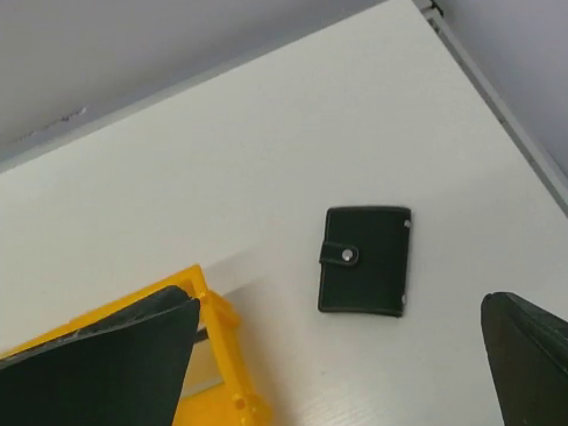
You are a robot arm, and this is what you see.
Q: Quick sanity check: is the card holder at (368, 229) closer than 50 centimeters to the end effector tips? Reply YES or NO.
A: YES.
